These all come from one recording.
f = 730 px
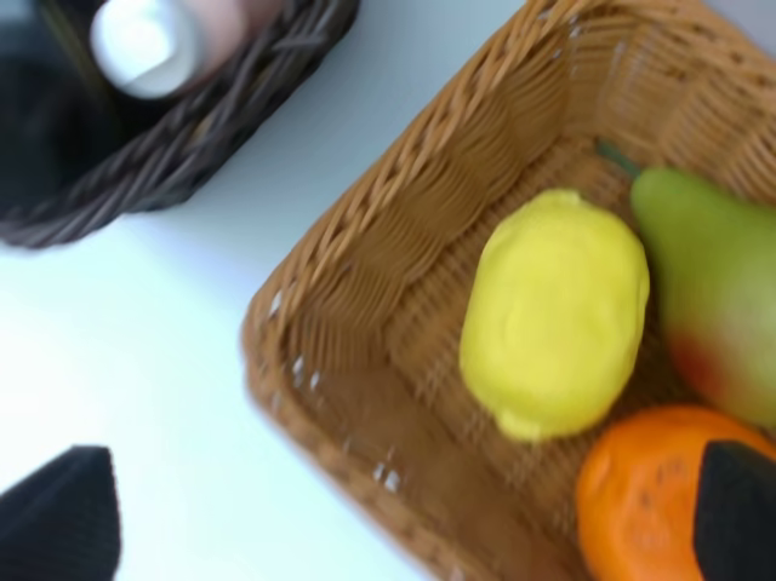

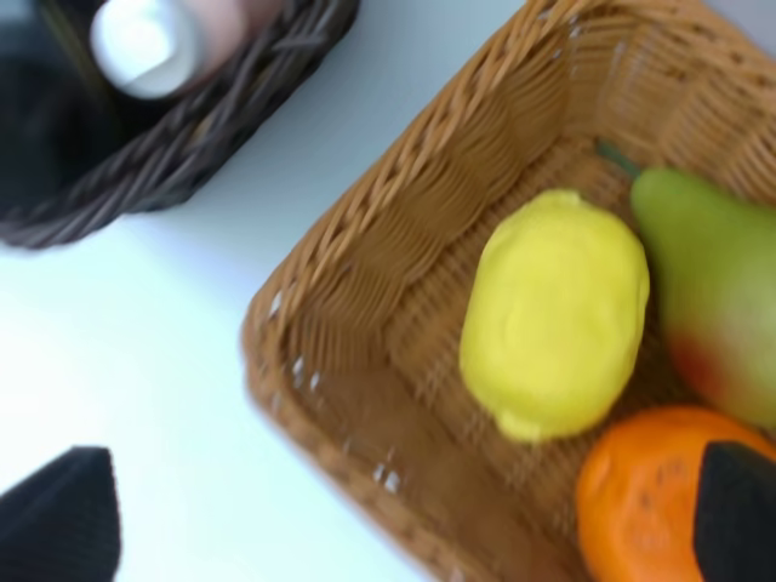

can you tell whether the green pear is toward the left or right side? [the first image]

Right.

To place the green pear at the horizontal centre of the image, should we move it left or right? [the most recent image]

Left.

